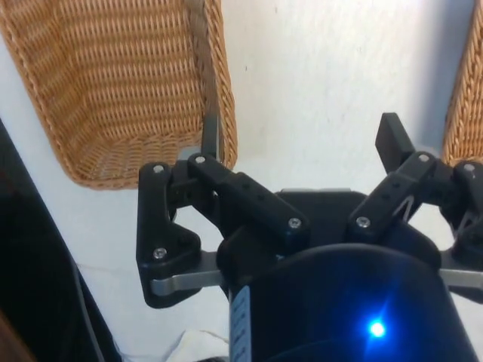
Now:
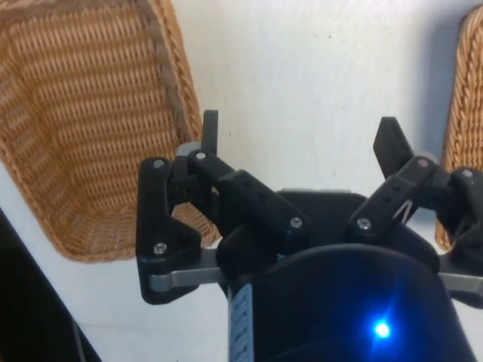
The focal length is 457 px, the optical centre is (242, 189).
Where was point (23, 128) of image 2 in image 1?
[42, 42]
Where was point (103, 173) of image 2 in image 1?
[116, 99]
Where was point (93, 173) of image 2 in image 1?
[106, 99]
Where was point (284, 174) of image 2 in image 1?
[295, 115]
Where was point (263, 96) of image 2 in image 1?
[283, 30]
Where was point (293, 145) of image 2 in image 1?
[307, 84]
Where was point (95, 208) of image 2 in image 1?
[105, 136]
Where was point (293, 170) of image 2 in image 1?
[304, 111]
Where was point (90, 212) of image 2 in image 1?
[99, 140]
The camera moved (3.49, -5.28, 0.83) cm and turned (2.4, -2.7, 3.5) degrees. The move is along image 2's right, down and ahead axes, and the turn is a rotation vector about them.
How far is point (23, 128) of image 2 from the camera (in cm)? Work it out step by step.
Same point in image 1: (42, 42)
Lens distortion: small
Corrected for the turn = (42, 42) rotated by (-2.4, 2.7, -3.5) degrees = (62, 77)
Disparity in y = 77 - 128 = -51 px
Pixels from centre = 77 - 189 = -112 px
Depth = (focal length × move down - pixels from centre × move ahead) / disparity = (457 × (-5.28) - (-112) × 0.83) / (-51) = (-2412.96 - (-92.96)) / (-51) = -2320 / (-51) = 45.5 cm
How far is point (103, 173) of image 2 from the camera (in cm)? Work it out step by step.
Same point in image 1: (116, 99)
Lens distortion: small
Corrected for the turn = (116, 99) rotated by (-2.4, 2.7, -3.5) degrees = (135, 127)
Disparity in y = 127 - 173 = -46 px
Pixels from centre = 127 - 189 = -62 px
Depth = (focal length × move down - pixels from centre × move ahead) / disparity = (457 × (-5.28) - (-62) × 0.83) / (-46) = (-2412.96 - (-51.46)) / (-46) = -2361.5 / (-46) = 51.3 cm
